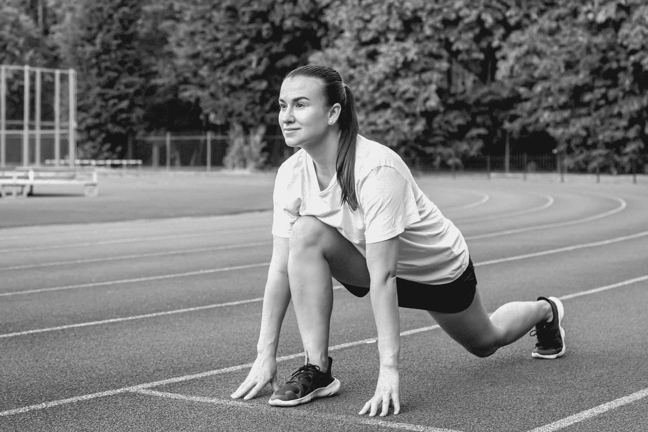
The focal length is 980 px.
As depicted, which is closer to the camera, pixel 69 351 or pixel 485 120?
pixel 69 351

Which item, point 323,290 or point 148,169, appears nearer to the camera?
point 323,290

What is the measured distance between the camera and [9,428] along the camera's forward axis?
13.6 feet

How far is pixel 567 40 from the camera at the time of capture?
40.8m

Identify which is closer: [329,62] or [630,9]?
[630,9]

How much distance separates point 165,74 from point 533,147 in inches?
954

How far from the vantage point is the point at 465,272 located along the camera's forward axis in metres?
4.77

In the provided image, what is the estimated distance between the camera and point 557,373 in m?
5.26

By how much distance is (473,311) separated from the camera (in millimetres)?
4855

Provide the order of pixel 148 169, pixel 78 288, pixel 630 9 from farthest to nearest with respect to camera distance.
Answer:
pixel 148 169 > pixel 630 9 > pixel 78 288

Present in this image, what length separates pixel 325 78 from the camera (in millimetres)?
4379

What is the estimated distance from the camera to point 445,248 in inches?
181

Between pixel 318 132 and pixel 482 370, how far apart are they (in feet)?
5.89

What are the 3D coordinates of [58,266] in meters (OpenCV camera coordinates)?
(-2.93, 0.56, 10.81)

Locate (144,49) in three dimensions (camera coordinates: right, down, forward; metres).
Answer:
(-11.26, -10.43, 61.28)

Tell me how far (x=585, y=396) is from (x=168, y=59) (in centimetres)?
5843

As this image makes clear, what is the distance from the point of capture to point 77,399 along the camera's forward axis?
4.71m

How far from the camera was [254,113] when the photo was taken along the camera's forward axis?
52.3 meters

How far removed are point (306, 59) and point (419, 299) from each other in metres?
48.1

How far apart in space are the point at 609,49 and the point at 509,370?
37.4 metres

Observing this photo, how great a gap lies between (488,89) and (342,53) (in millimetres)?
7069

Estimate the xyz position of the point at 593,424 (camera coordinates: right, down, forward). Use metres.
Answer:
(1.16, 0.90, 4.23)

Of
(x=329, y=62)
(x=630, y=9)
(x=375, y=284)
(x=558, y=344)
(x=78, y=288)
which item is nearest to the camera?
(x=375, y=284)
